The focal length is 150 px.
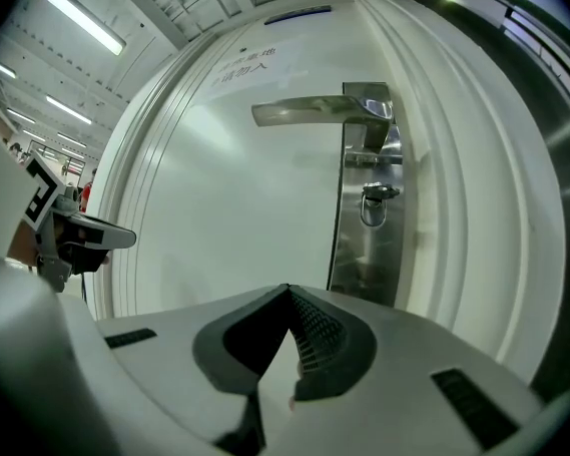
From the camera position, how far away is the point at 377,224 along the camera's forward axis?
0.136m

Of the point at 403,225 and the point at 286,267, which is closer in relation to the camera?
the point at 403,225

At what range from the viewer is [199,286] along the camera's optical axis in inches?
8.32

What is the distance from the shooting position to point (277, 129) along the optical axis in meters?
0.199

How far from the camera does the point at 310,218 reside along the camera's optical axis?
169 millimetres

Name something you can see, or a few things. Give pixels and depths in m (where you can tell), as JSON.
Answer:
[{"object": "plate", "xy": [368, 232], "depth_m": 0.139}, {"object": "ring", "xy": [377, 203]}, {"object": "lever", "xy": [308, 112], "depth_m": 0.113}]

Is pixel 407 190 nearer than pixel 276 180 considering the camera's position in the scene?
Yes

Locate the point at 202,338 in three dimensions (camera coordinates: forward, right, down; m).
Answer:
(0.053, -0.035, 0.047)

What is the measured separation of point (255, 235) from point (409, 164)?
0.655 feet

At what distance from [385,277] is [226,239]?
0.195 metres

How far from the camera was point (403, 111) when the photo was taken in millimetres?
135

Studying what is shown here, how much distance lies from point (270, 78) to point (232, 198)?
265mm

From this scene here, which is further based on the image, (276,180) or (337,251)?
(276,180)

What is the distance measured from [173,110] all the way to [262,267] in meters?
0.588

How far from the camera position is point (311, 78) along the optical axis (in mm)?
194

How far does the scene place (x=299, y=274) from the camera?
0.545ft

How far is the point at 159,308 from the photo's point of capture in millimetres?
244

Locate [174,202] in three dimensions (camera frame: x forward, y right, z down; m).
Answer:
(0.257, -0.216, -0.045)
